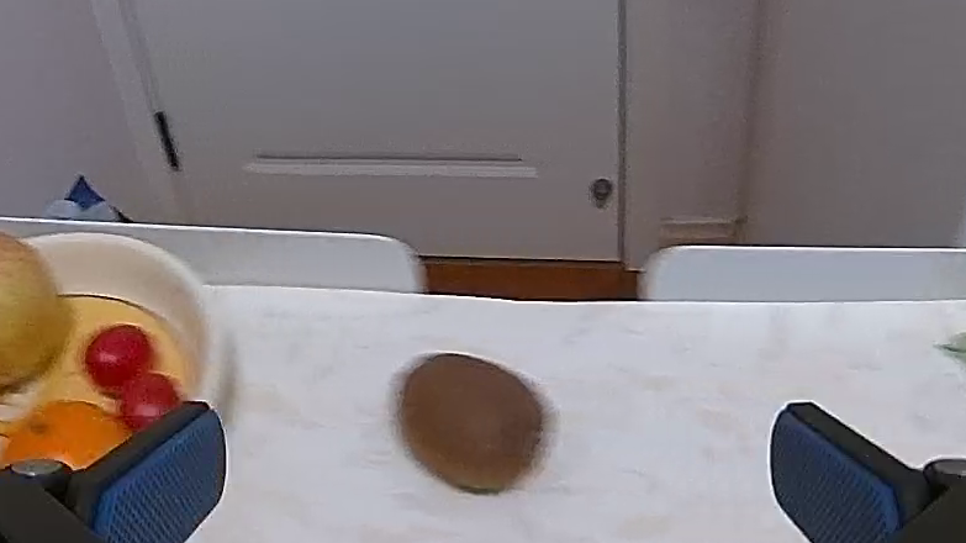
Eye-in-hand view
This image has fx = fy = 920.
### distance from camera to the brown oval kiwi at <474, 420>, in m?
It's 0.337 meters away.

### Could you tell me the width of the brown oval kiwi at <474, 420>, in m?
Somewhere near 0.061 meters.

